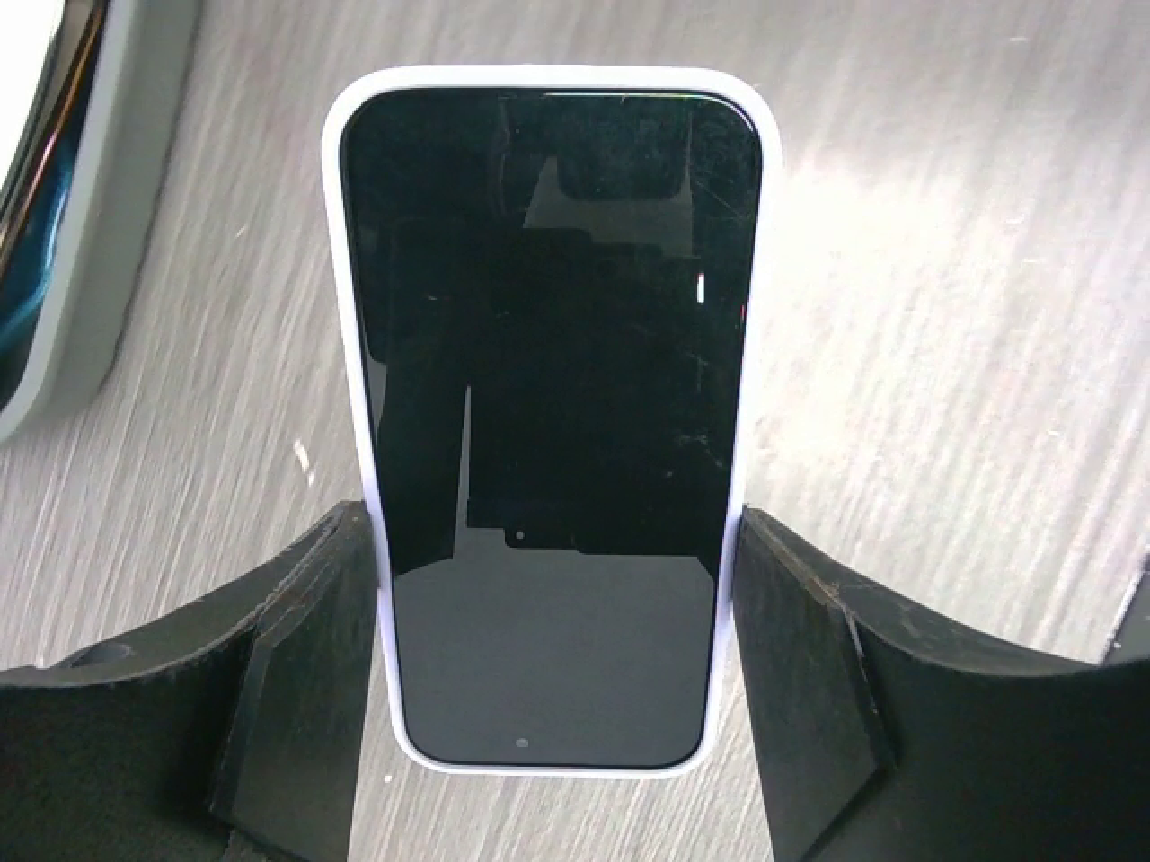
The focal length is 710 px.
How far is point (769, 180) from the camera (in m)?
0.113
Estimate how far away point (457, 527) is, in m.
0.141
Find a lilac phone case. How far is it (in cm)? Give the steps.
Pixel: (345, 270)
Edge pixels: (353, 421), (744, 421)
Size in pixels = 744 - 353 = 391 px
Physical size: about 7.3 cm
Distance = focal length * physical size / size in pixels = 710 * 7.3 / 391 = 13.3 cm
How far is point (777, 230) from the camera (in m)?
0.309
